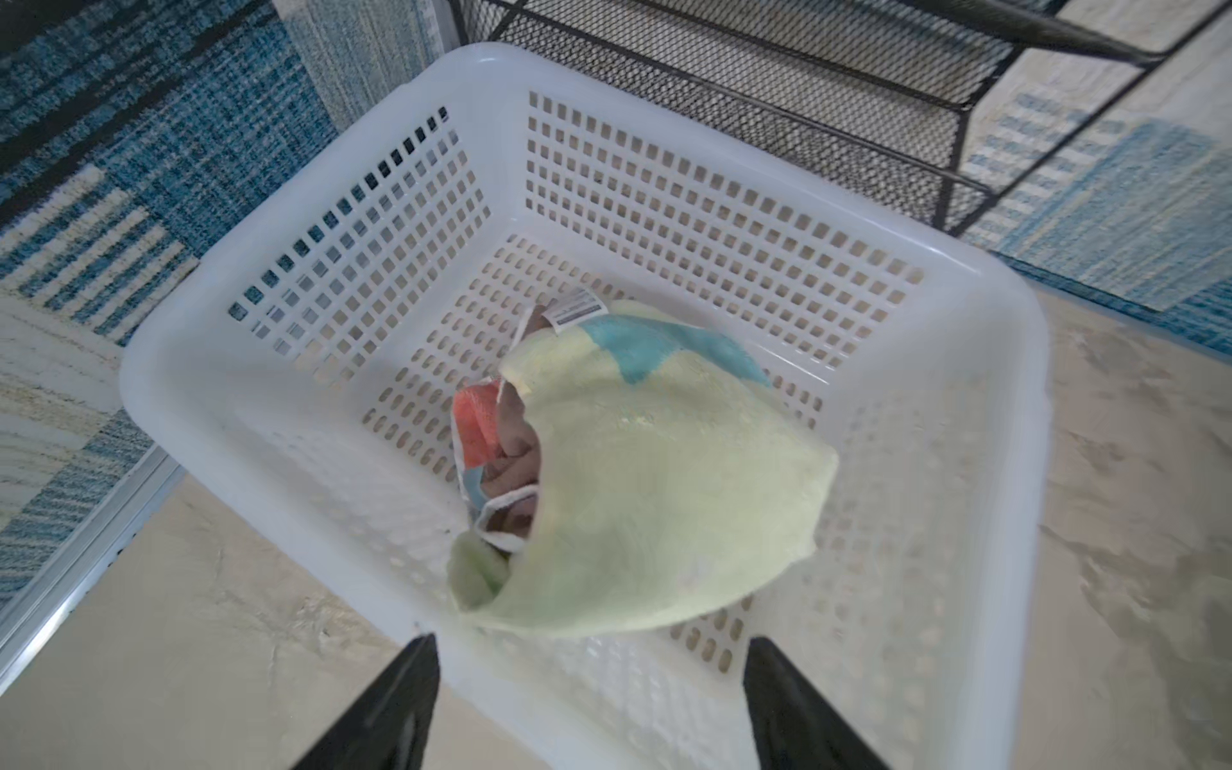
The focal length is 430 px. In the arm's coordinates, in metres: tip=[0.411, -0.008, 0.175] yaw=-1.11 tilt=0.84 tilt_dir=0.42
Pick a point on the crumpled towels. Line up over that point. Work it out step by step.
Crumpled towels: at (652, 479)
Spot straight below the gripper: (581, 601)
Error right in the image ≈ 0.024 m
Error up in the image ≈ 0.036 m
Image right, in the arm's axes = (cos(yaw), sin(yaw)) = (cos(-1.11), sin(-1.11)) = (0.445, -0.896)
Image up, in the arm's axes = (-sin(yaw), cos(yaw)) = (0.896, 0.445)
Move = error right × image right + error up × image up = 0.024 × (0.445, -0.896) + 0.036 × (0.896, 0.445) = (0.043, -0.005) m
Target = tip + move = (0.411, -0.008) + (0.043, -0.005) = (0.454, -0.013) m
Distance to move = √(0.043² + (-0.005)²) = 0.043 m
Already lined up (within 0.02 m)? 0.043 ≥ 0.02, so no
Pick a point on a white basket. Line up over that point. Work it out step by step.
White basket: at (267, 319)
Spot straight below the gripper: (581, 601)
Error right in the image ≈ -0.158 m
Error up in the image ≈ 0.119 m
Image right, in the arm's axes = (cos(yaw), sin(yaw)) = (cos(-1.11), sin(-1.11)) = (0.445, -0.896)
Image up, in the arm's axes = (-sin(yaw), cos(yaw)) = (0.896, 0.445)
Move = error right × image right + error up × image up = -0.158 × (0.445, -0.896) + 0.119 × (0.896, 0.445) = (0.036, 0.195) m
Target = tip + move = (0.411, -0.008) + (0.036, 0.195) = (0.447, 0.187) m
Distance to move = √(0.036² + 0.195²) = 0.198 m
Already lined up (within 0.02 m)? 0.198 ≥ 0.02, so no
